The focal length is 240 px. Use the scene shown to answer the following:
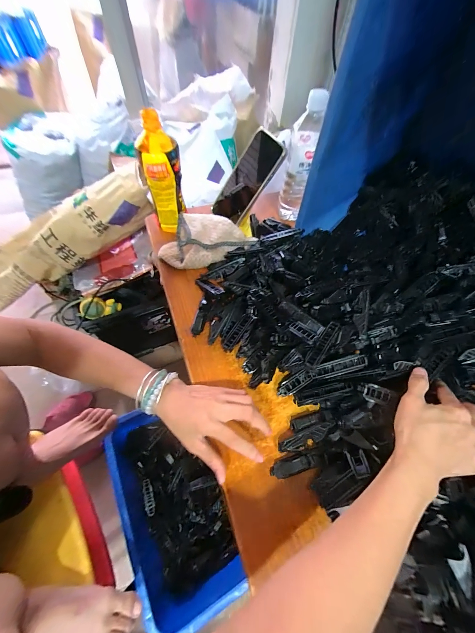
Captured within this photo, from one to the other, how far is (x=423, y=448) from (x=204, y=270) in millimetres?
395

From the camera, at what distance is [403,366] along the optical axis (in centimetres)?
31.7

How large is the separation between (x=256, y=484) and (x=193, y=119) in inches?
52.75

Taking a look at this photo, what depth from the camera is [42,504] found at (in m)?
0.422

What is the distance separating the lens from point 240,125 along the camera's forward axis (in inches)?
44.97

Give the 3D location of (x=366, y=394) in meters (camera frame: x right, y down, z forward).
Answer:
(0.154, 0.095, 0.283)

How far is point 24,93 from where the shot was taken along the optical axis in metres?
1.083

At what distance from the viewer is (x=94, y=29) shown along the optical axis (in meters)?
1.428

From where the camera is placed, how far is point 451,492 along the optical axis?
238 millimetres

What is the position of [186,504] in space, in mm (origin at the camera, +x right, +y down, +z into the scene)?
(-124, 463, 582)

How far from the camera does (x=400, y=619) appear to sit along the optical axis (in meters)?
0.204

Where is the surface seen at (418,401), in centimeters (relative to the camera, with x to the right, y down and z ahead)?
(20.1, 9.5, 26.2)

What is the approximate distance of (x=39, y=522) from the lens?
16.05 inches

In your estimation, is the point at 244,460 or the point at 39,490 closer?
the point at 244,460

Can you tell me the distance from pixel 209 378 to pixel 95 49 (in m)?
2.255

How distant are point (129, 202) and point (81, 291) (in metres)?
0.310

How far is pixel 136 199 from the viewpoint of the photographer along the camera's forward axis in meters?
0.649

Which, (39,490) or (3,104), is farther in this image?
(3,104)

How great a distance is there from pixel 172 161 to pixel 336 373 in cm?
42.1

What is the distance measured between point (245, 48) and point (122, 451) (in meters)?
1.865

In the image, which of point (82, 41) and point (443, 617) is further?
point (82, 41)

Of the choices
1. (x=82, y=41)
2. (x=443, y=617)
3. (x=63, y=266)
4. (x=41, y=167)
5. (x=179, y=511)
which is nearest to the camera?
(x=443, y=617)

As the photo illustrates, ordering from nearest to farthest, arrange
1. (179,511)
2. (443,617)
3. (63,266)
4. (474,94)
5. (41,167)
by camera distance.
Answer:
(443,617)
(474,94)
(179,511)
(63,266)
(41,167)
